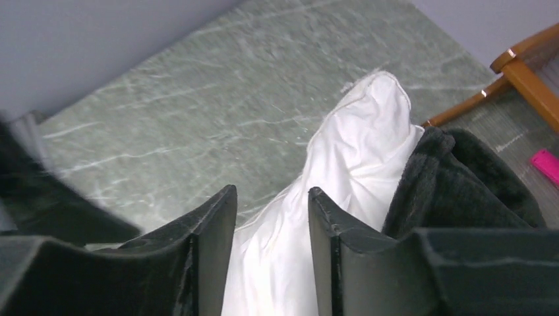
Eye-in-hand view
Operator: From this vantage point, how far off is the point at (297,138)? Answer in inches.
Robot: 18.4 inches
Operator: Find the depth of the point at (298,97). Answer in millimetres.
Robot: 491 millimetres
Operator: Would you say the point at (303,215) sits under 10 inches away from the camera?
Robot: yes
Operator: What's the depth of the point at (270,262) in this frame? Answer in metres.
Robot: 0.196 metres
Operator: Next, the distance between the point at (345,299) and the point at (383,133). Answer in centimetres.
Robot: 20.2 centimetres
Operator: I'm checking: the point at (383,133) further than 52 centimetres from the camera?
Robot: no
